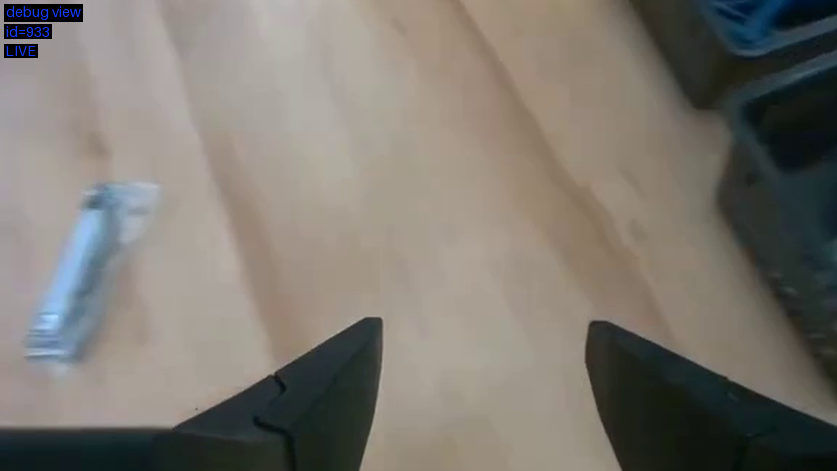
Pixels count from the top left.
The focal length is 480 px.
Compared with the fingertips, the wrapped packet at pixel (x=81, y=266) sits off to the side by 16.8 cm left.
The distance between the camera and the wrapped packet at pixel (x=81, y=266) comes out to 20.1 cm.
